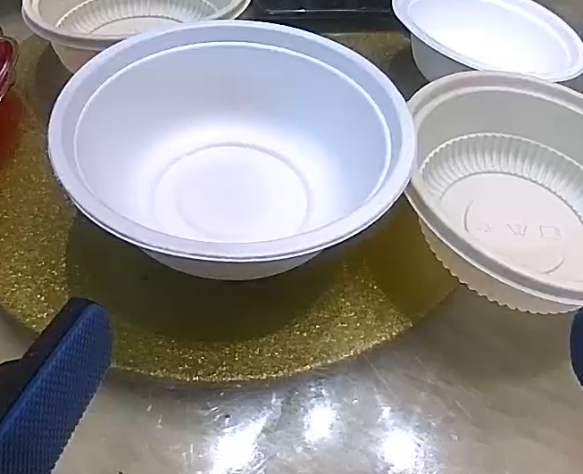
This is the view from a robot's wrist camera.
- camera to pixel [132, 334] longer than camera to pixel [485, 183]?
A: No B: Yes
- A
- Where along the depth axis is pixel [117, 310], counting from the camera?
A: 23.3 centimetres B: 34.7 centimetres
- A
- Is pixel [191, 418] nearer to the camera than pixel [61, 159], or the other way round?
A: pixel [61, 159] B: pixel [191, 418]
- A
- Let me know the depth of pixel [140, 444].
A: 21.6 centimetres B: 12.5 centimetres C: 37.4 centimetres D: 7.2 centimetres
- A
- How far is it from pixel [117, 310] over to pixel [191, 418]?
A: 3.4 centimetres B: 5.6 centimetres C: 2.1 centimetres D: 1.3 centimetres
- B
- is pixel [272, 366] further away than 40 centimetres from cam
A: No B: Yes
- A
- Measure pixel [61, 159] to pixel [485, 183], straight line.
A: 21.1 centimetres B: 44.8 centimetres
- A
